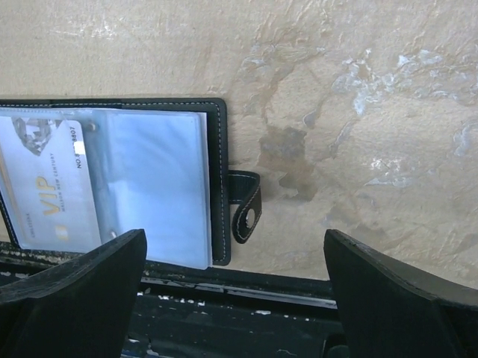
Q1. how far in front of the tool tip is the silver VIP card near (46,190), along the approach
Roughly is fine. Don't use digits.
A1. five centimetres

Q2. what sideways move puts the gripper in line with the silver VIP card near (46,190)? Roughly is fine. Don't use digits.
A2. left twelve centimetres

